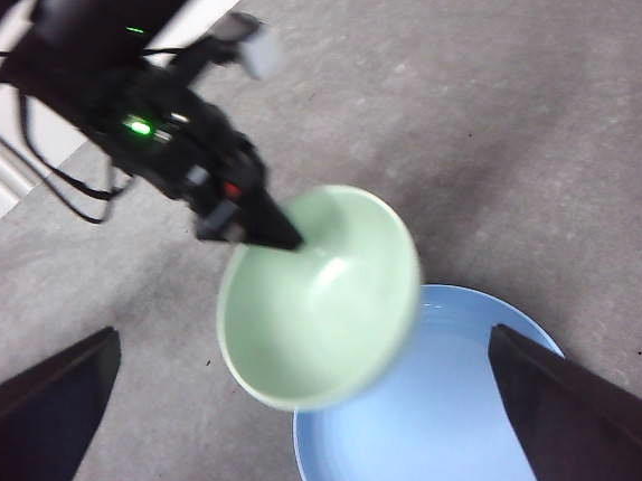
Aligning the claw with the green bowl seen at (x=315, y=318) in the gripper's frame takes 0.01 meters right and 0.12 meters down.
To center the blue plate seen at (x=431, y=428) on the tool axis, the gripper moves 0.09 meters right and 0.20 meters down.
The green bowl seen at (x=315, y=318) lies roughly 0.24 meters from the fingertips.
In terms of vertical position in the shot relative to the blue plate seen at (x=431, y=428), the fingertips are further up.
